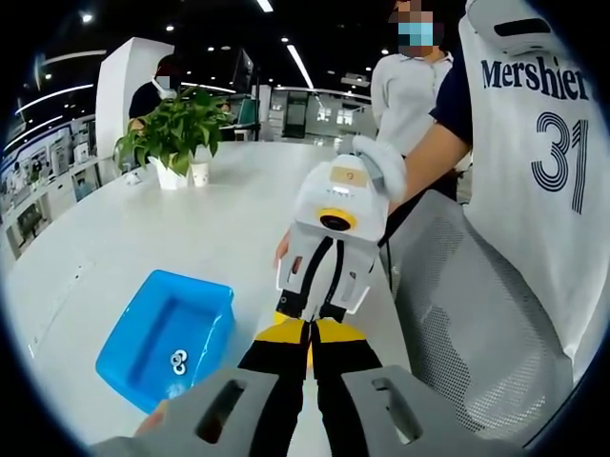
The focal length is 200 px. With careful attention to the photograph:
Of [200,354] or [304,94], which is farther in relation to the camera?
[304,94]

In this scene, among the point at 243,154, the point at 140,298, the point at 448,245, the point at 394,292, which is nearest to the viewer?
the point at 140,298

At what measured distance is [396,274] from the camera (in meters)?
0.326

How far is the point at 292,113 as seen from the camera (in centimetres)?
513.9

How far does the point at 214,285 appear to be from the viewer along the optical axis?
20.7 cm

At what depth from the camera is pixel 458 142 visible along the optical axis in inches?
9.97

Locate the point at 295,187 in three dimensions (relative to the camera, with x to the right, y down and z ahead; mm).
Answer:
(-39, -143, 660)

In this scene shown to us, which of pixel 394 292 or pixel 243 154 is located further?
pixel 243 154

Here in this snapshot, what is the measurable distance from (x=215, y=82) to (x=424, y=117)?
5.852m

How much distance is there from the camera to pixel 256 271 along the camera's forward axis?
1.010 feet

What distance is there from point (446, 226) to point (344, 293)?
221mm

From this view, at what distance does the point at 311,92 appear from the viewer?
15.605 feet

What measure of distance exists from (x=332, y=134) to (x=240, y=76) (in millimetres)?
4504

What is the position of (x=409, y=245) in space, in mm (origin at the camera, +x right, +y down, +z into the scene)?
(183, 27, 329)

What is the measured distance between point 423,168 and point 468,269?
0.173 meters

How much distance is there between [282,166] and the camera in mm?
888

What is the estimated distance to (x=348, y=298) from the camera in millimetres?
174
